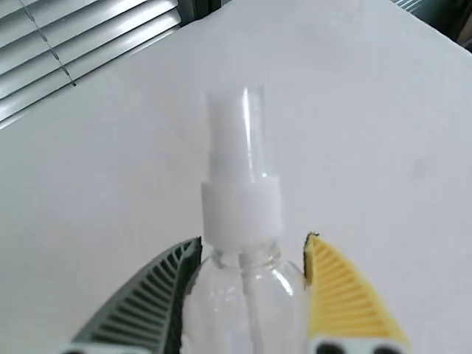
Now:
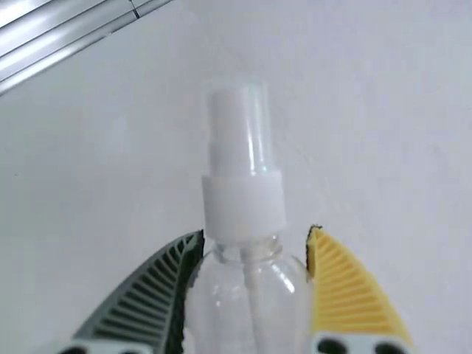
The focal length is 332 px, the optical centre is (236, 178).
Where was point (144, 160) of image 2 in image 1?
[82, 195]
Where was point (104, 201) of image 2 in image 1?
[45, 236]
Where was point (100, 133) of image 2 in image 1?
[41, 177]
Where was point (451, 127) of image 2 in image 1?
[339, 134]
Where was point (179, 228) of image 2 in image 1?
[115, 249]
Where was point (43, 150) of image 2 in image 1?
out of view
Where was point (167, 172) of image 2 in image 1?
[103, 203]
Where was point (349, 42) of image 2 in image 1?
[249, 81]
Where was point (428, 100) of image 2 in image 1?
[317, 116]
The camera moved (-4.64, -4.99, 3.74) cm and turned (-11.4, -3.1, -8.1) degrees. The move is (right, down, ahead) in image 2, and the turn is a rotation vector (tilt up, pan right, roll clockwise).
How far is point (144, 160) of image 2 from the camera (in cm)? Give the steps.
Match in image 1: (82, 195)
Lens distortion: small
Corrected for the turn = (82, 195) rotated by (11.4, 3.1, 8.1) degrees = (105, 109)
Disparity in y = 109 - 160 = -51 px
Pixels from centre = 109 - 178 = -69 px
Depth = (focal length * move down - pixels from centre * move ahead) / disparity = (332 * (-4.99) - (-69) * 3.74) / (-51) = (-1656.68 - (-258.06)) / (-51) = -1398.62 / (-51) = 27.4 cm
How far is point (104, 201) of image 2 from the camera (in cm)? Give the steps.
Match in image 1: (45, 236)
Lens distortion: small
Corrected for the turn = (45, 236) rotated by (11.4, 3.1, 8.1) degrees = (68, 144)
Disparity in y = 144 - 201 = -57 px
Pixels from centre = 144 - 178 = -34 px
Depth = (focal length * move down - pixels from centre * move ahead) / disparity = (332 * (-4.99) - (-34) * 3.74) / (-57) = (-1656.68 - (-127.16)) / (-57) = -1529.52 / (-57) = 26.8 cm
